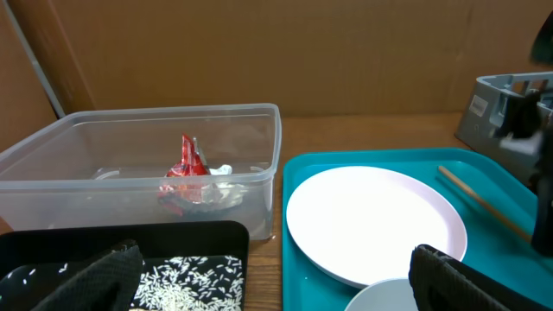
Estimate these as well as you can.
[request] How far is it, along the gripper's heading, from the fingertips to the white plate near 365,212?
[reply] 0.204 metres
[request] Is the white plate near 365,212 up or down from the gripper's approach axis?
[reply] Down
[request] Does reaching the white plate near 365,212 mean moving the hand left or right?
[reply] Right
